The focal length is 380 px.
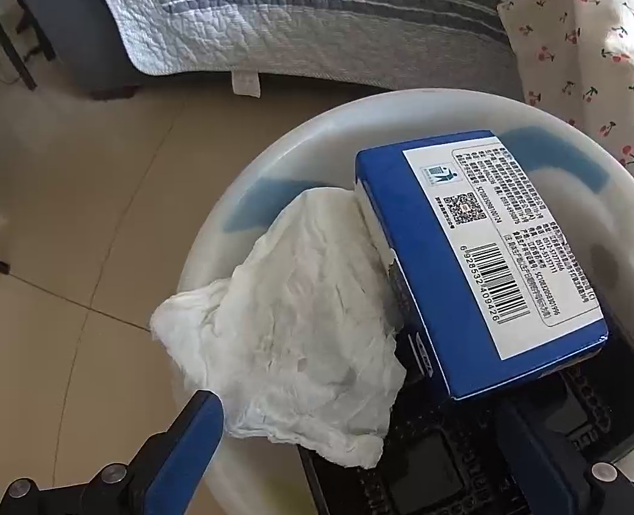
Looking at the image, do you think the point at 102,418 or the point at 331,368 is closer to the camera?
the point at 331,368

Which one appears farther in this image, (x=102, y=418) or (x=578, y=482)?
(x=102, y=418)

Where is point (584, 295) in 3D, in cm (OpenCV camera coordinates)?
(7.9, 1.0, 9.0)

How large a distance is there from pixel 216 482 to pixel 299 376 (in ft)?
0.15

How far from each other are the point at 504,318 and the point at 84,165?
693 mm

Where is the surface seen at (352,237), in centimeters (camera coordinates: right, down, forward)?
(1.1, -0.7, 12.0)

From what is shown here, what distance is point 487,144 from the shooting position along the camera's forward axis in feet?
0.40

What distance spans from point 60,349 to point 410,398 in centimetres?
53.6

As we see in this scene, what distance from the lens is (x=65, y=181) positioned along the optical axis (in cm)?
56.0

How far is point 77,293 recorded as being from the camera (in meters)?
0.47

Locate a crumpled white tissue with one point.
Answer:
(296,333)

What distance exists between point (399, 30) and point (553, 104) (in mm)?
184

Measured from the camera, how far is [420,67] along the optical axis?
37.3 cm

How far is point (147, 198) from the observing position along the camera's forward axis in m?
0.51

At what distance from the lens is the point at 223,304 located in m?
0.12

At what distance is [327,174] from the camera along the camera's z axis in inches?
6.39

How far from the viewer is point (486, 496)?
8.0 centimetres

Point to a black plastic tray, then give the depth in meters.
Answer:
(431, 498), 0.086 meters

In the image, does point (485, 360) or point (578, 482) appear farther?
point (485, 360)

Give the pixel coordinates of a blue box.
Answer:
(467, 260)
